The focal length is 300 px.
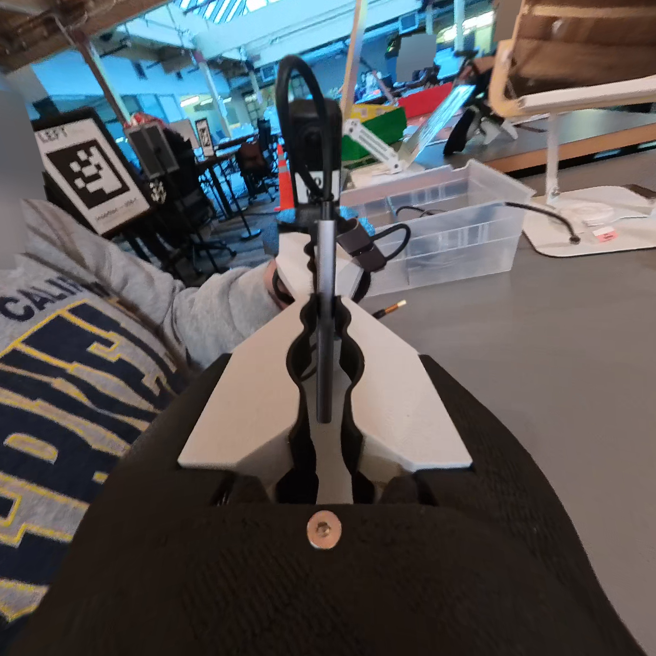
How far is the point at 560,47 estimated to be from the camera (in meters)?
0.377

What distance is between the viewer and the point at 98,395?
0.239 meters

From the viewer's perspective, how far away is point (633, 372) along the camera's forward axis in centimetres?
24.7

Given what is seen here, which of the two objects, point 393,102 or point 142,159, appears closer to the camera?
point 393,102

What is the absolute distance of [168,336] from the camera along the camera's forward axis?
0.374m

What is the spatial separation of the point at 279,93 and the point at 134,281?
332 mm

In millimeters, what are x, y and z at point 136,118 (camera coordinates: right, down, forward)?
(-1445, -1570, 2203)

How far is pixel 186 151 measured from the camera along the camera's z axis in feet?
7.771

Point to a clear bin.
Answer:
[452, 222]

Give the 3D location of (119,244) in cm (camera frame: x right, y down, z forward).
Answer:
(-169.1, -67.0, 237.8)

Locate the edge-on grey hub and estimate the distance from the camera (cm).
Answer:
(325, 275), 13.0 cm

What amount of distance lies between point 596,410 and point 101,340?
415 mm

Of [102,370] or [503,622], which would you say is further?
[102,370]

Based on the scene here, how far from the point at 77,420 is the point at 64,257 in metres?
0.177

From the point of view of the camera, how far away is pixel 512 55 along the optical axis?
1.401 feet

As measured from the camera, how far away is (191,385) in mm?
84

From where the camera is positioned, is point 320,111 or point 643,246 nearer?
point 320,111

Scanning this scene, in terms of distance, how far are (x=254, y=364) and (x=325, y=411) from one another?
69 millimetres

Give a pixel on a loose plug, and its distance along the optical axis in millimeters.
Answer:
(391, 308), 363 millimeters

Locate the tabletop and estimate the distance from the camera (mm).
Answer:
(510, 371), 276 mm

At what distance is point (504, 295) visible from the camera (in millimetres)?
362
